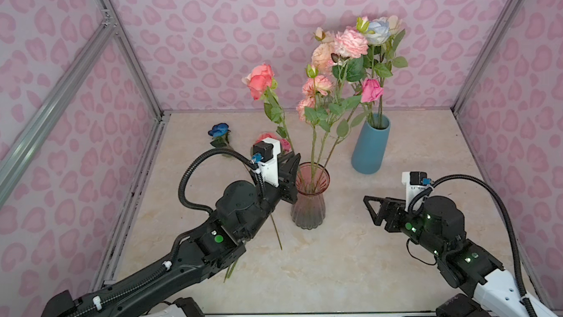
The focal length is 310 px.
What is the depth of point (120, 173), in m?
1.03
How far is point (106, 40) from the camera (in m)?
0.89
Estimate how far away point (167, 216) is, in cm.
95.5
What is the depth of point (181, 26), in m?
1.00
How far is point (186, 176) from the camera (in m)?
0.48
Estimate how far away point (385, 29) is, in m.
0.73
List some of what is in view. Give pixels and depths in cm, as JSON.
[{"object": "teal ceramic vase", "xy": [367, 158], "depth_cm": 103.9}, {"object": "aluminium frame diagonal strut", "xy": [73, 73], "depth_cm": 77.2}]
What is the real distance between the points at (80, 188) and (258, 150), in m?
0.59
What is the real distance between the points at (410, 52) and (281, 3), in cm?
46.6
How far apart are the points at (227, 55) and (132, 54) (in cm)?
31.2
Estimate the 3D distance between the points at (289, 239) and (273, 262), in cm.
7.9
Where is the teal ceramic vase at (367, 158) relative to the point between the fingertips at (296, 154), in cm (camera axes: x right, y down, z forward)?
24.1, 3.4, 34.3
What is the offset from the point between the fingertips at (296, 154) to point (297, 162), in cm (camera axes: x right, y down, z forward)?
0.3, 1.7, -1.2
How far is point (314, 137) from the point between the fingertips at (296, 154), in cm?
9.5
